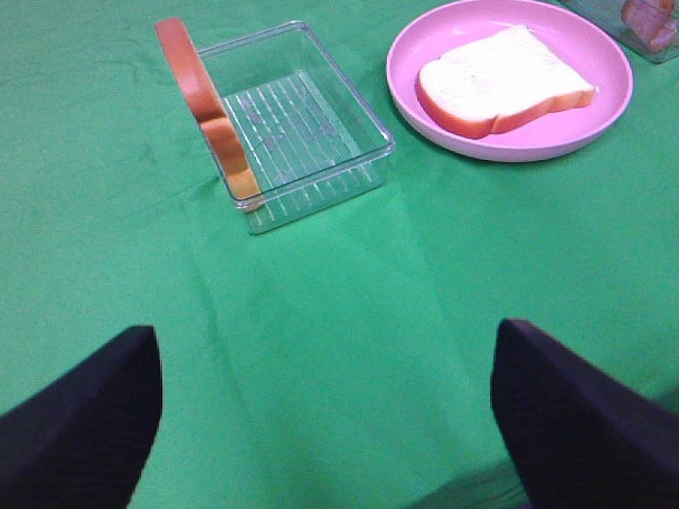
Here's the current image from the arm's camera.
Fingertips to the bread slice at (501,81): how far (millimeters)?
431 mm

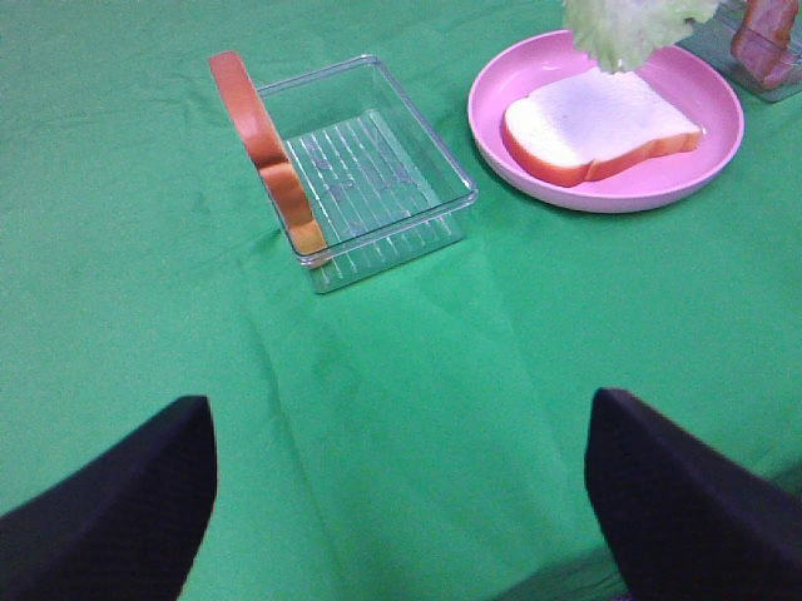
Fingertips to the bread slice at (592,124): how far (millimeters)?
428 mm

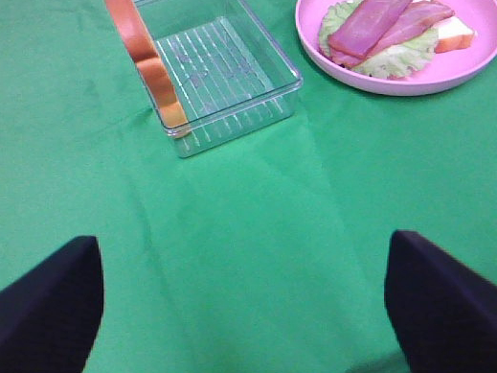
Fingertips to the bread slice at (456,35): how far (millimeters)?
444 mm

